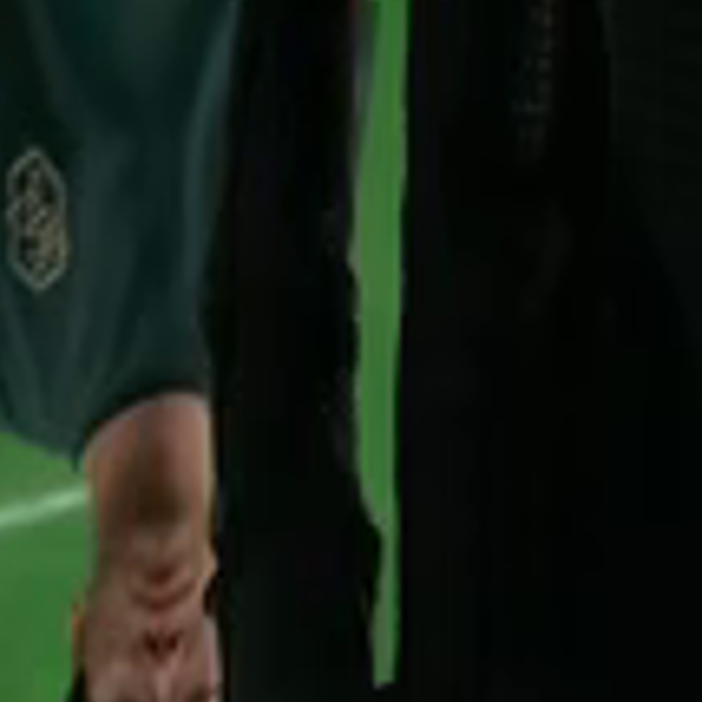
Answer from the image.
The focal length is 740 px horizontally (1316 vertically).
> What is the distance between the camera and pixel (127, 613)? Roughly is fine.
Approximately 78 cm.
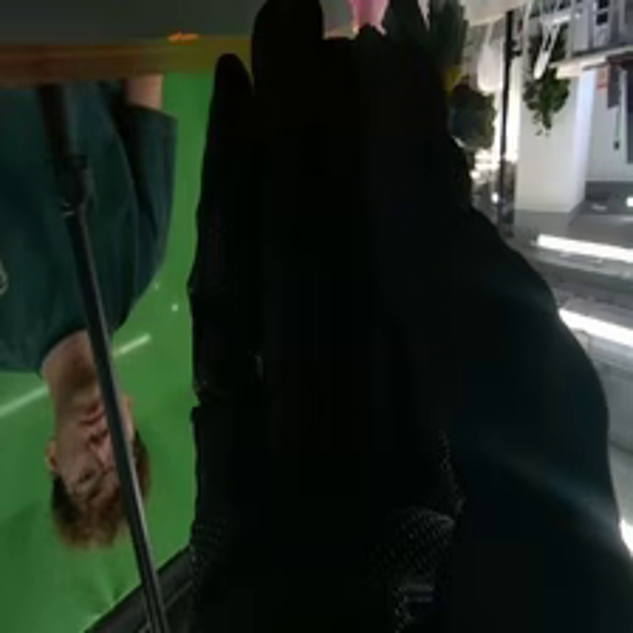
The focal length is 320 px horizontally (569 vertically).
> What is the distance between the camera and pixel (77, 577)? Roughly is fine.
Approximately 121 cm.
